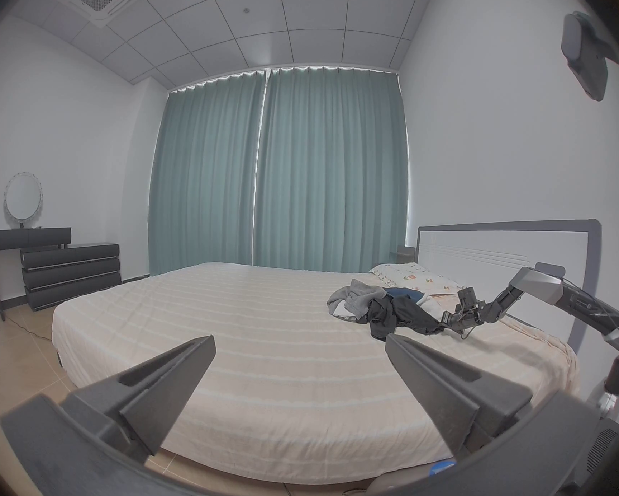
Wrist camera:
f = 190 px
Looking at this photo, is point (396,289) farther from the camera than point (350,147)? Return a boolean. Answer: false
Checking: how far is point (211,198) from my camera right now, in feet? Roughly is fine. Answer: Looks like 7 ft.
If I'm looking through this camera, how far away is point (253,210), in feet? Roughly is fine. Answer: 6 ft.
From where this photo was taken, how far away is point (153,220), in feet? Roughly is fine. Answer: Close to 7 ft.
